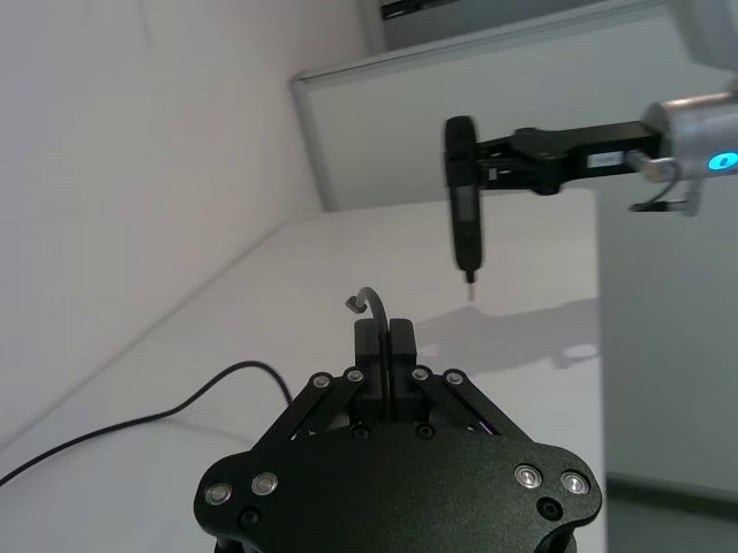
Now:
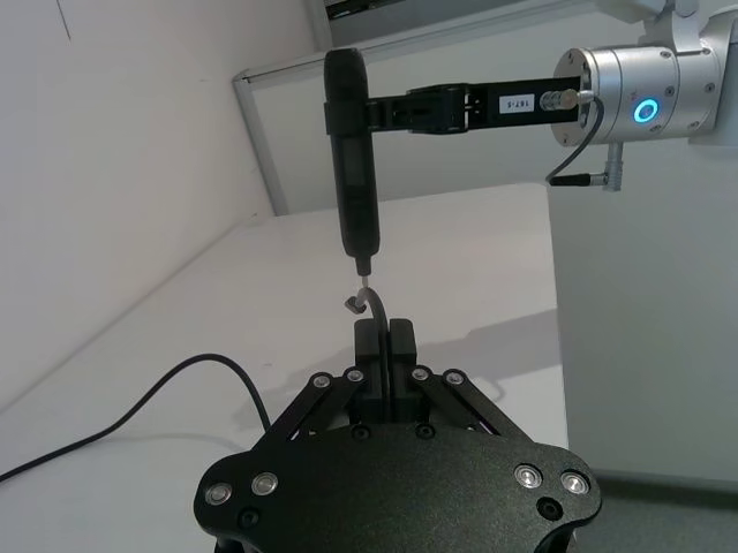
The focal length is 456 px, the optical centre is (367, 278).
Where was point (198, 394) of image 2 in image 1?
[256, 380]
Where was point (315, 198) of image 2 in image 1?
[364, 196]
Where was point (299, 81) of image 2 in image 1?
[354, 82]
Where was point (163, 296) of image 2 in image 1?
[221, 286]
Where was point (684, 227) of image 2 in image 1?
out of view
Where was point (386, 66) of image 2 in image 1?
[440, 70]
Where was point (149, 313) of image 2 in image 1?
[209, 302]
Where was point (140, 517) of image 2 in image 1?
hidden
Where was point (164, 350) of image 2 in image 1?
[223, 337]
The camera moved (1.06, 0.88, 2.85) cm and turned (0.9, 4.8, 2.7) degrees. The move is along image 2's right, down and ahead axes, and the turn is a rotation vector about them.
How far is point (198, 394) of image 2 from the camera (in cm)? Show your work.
Match in image 1: (256, 380)
Lens distortion: small
Without the rotation = (256, 380) rotated by (-0.9, -4.8, -2.7) degrees = (219, 396)
Shift in x = 219 - 198 = 21 px
Pixels from centre = 219 - 367 = -148 px
Depth = (focal length * move right - pixels from centre * move ahead) / shift = (456 * 1.06 - (-148) * 2.85) / 21 = (483.36 - (-421.8)) / 21 = 905.16 / 21 = 43.1 cm
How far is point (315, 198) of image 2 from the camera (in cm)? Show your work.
Match in image 1: (364, 196)
Lens distortion: small
Without the rotation = (364, 196) rotated by (-0.9, -4.8, -2.7) degrees = (322, 204)
Shift in x = 322 - 315 = 7 px, too small to triangulate
Depth by eye ~ 94.6 cm
